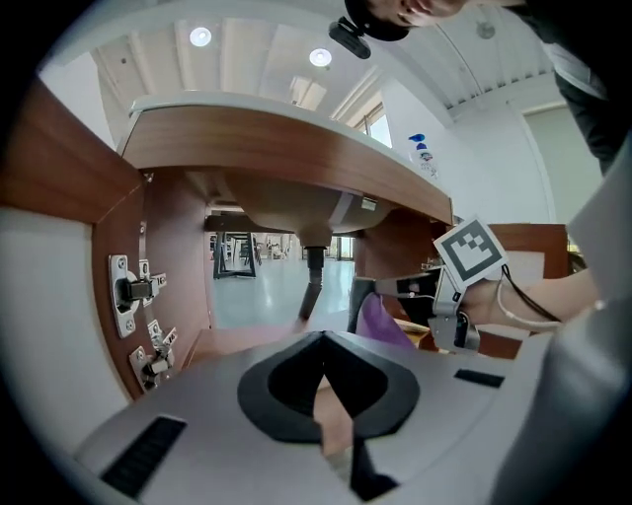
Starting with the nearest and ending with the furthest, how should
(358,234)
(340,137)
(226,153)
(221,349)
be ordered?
(226,153) → (340,137) → (221,349) → (358,234)

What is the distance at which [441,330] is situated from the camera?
151 mm

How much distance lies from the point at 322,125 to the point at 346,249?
4624 millimetres

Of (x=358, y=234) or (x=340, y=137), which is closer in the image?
(x=340, y=137)

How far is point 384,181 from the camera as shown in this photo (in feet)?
0.578

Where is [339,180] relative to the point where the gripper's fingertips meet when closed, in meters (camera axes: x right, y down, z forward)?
(0.013, -0.133, 0.036)

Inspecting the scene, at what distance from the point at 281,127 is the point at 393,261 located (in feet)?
1.528

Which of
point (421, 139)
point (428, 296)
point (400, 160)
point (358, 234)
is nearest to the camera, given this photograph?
point (428, 296)

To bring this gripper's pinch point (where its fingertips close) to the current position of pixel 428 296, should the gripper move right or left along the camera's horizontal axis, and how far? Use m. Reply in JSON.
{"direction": "right", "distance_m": 0.136}

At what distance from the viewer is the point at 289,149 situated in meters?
0.122

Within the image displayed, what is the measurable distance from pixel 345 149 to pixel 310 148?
0.045 metres

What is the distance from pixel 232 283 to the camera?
4.515 feet

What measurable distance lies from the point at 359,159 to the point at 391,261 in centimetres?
38.8

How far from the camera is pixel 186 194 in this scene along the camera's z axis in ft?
0.718

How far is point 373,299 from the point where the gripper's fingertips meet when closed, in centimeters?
16.2

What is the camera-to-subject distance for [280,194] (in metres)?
0.226

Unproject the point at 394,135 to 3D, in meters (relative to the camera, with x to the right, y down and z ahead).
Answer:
(1.584, -2.547, 2.415)

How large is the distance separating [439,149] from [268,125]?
300.0 centimetres

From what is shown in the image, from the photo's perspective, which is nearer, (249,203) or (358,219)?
(249,203)

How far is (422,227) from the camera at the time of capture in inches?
14.39

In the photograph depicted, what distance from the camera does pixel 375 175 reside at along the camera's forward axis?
6.66 inches

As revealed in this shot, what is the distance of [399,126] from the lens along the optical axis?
2.252 meters

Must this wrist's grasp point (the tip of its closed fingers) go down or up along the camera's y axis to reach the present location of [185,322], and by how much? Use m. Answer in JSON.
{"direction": "down", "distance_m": 0.065}

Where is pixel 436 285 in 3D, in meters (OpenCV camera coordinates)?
(0.149, 0.036, 0.158)

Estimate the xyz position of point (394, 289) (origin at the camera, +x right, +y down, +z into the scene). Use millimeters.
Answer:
(112, 48, 204)

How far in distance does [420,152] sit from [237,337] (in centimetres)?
62.8

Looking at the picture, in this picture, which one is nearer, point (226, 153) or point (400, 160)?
point (226, 153)
